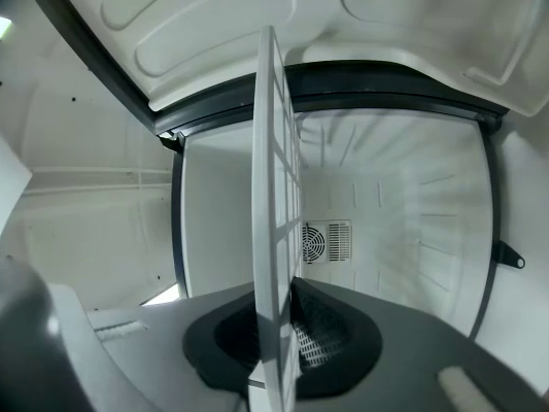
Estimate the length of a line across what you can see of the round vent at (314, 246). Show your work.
Physical size ≈ 7.6 cm
Endpoints: (314, 228), (314, 260)
Size in pixels = 260 - 228 = 32 px
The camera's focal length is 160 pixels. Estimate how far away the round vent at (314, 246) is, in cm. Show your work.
Depth = focal length × physical size / size in pixels = 160 × 7.6 / 32 = 38.0 cm
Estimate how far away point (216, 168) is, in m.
0.236
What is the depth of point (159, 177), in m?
2.066
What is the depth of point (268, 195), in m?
0.070
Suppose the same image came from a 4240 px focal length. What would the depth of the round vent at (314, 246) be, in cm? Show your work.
Depth = focal length × physical size / size in pixels = 4240 × 7.6 / 32 = 1007.0 cm
